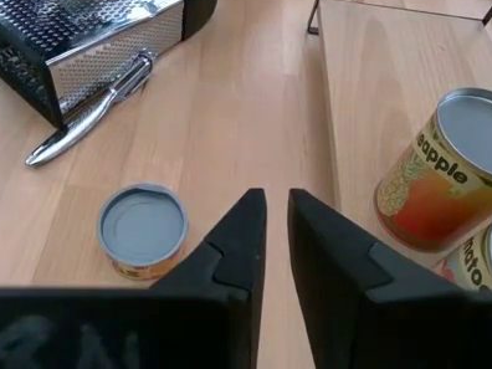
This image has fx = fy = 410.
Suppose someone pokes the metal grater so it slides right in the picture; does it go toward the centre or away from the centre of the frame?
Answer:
Toward the centre
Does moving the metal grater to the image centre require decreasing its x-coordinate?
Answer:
No
